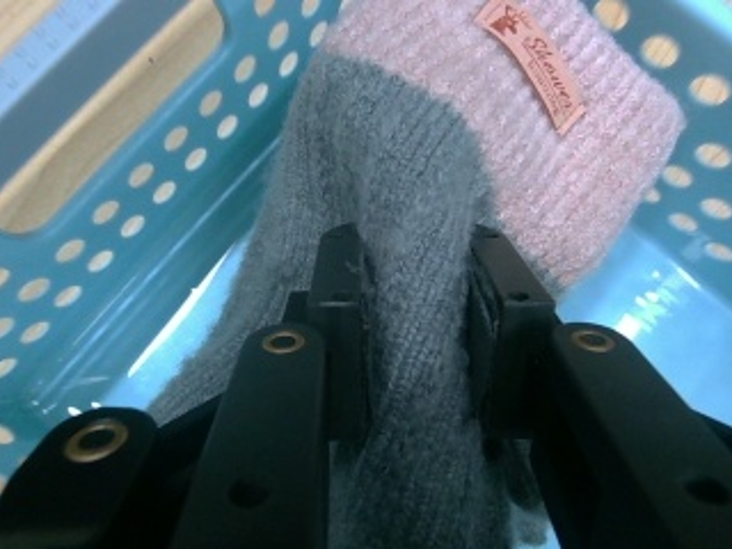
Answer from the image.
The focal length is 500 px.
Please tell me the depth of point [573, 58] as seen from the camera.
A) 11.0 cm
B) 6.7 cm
A
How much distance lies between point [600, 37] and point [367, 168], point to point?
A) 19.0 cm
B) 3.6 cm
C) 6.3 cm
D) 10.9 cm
C
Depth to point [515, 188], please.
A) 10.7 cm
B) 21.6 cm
A
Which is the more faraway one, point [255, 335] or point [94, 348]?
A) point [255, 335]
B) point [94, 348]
B
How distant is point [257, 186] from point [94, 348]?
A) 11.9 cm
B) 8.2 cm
B
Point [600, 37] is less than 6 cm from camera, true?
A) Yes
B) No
B
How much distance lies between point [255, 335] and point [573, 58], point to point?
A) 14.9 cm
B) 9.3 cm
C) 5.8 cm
B
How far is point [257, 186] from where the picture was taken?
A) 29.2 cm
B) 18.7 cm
B
